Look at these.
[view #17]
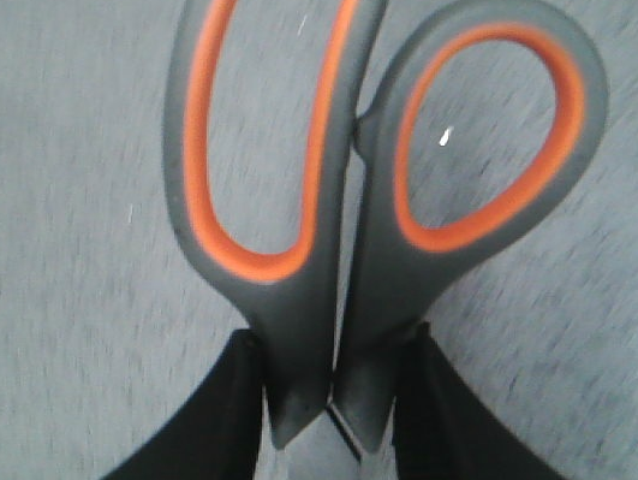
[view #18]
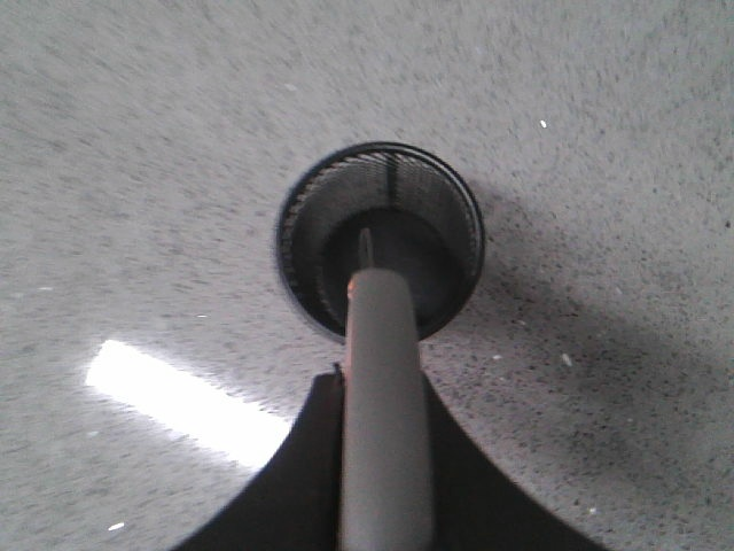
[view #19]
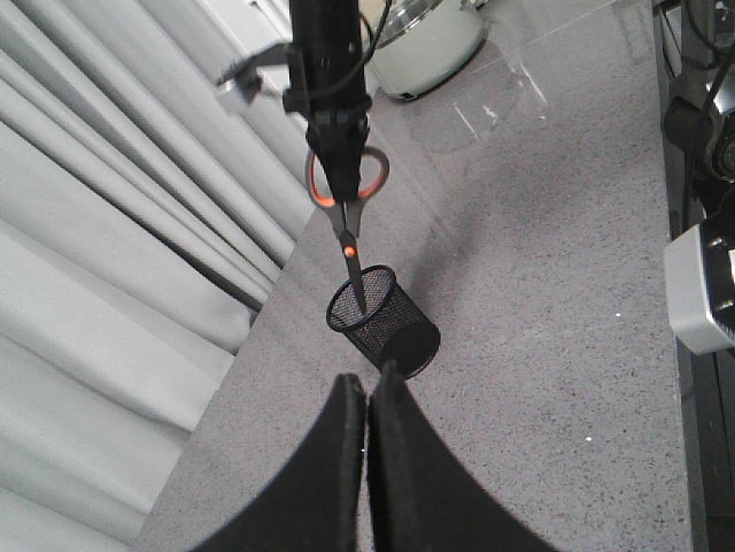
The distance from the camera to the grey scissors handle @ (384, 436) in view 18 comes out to 7.5 cm.
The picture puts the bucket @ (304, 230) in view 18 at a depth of 26.4 cm.
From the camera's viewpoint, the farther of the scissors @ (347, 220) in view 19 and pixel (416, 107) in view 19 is pixel (416, 107) in view 19.
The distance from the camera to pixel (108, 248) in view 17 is 33.6 cm.
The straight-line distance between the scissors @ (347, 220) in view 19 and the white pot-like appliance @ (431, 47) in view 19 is 66.9 cm.
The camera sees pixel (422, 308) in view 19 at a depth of 67.7 cm.
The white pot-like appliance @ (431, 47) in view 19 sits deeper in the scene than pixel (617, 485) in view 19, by 67.4 cm.
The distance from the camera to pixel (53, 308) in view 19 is 68.9 cm.
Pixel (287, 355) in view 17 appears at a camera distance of 11.2 cm.
